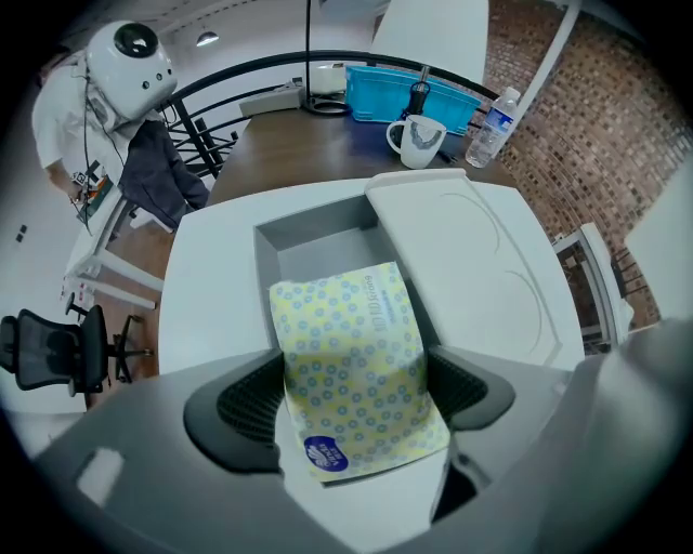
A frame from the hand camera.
what depth is the spot at pixel 397,300 at
Measure in meters. Format: JSON
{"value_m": 0.086}

How far from the camera would you say the yellow tissue pack is in meters? Format: JSON
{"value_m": 0.080}

Let me know the depth of the spot at pixel 304,233. Measure in meters. Format: JSON
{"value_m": 0.186}

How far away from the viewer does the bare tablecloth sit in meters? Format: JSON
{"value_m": null}

The spot at pixel 455,146 from the white mug at 417,142, distance in meters? Format: JSON
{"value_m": 0.289}

